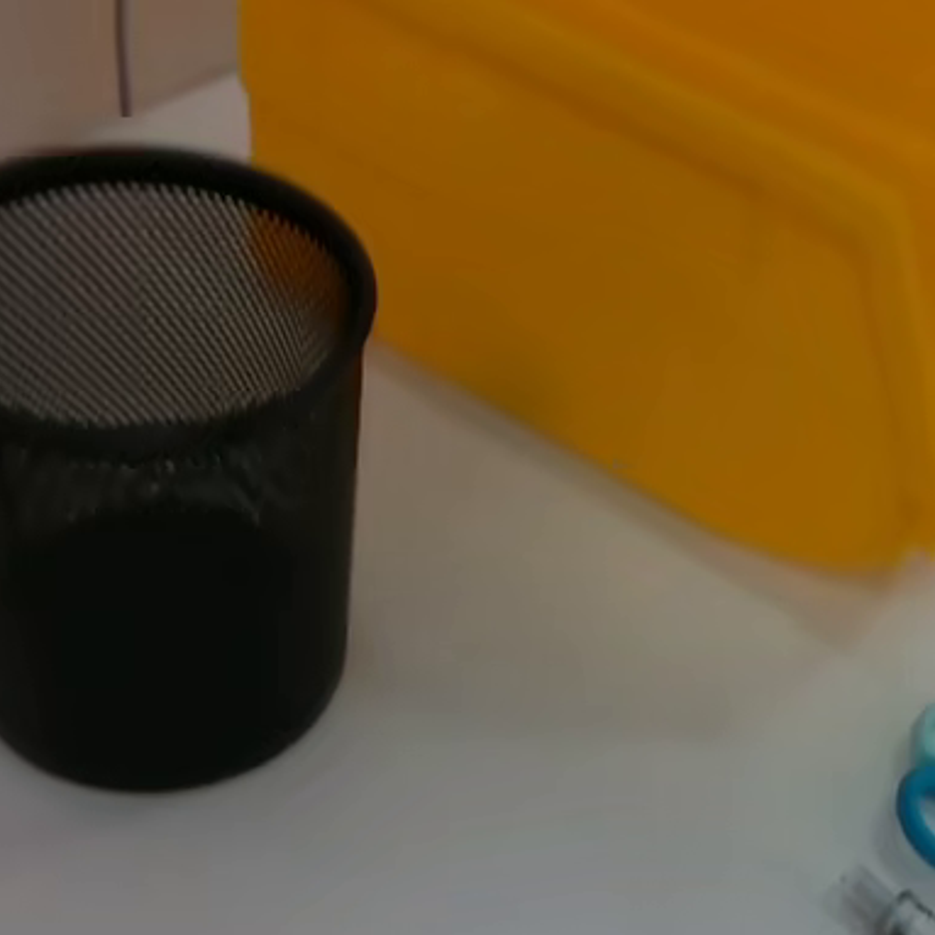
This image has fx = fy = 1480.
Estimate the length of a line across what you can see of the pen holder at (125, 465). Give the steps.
Actual span ≈ 12.7 cm
Opposite edges: (86, 148), (249, 770)
Span in the image = sqrt((249 - 86)^2 + (770 - 148)^2) = 643 px
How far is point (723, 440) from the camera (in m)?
0.361
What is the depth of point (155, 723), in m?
0.296
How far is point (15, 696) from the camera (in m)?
0.297
